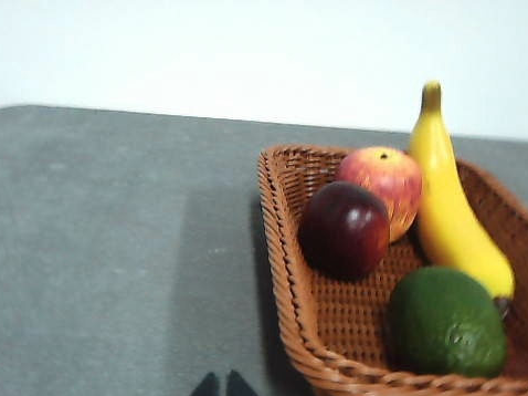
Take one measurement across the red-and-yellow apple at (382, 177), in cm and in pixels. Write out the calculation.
Real size ~ 6.7 cm
Opposite edges: (360, 149), (414, 216)
Apparent size = sqrt((414 - 360)**2 + (216 - 149)**2) = 86 px
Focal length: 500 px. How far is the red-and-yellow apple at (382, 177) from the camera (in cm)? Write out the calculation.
Distance from the camera = focal length * real size / apparent size = 500 * 6.7 / 86 = 39.0 cm
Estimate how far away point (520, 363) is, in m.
0.306
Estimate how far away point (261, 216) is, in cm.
45.5
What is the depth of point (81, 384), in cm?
27.1
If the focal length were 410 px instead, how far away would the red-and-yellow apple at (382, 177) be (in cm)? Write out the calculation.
Distance from the camera = focal length * real size / apparent size = 410 * 6.7 / 86 = 31.9 cm
